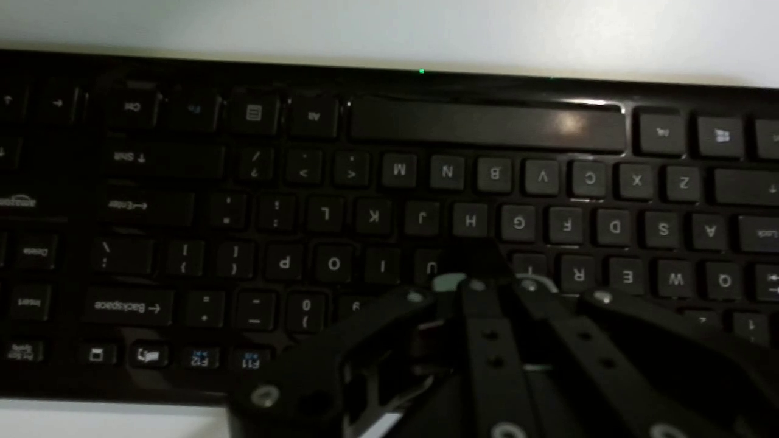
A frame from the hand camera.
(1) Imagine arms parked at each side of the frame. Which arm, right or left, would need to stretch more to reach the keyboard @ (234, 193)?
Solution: right
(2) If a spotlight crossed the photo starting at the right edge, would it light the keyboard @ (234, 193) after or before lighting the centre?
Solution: after
